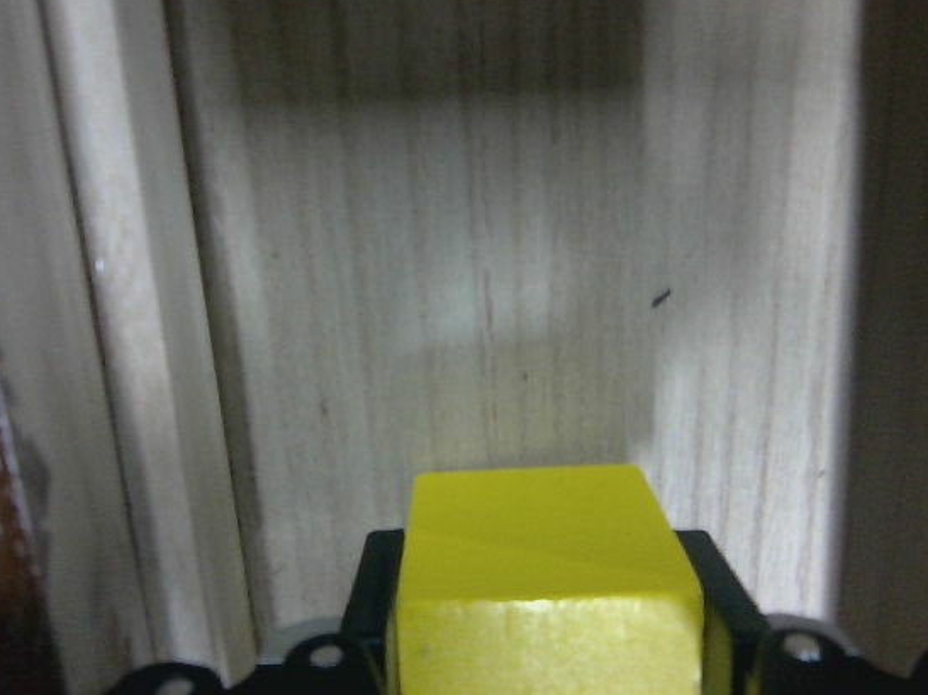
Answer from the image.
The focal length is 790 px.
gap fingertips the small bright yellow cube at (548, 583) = 0.04m
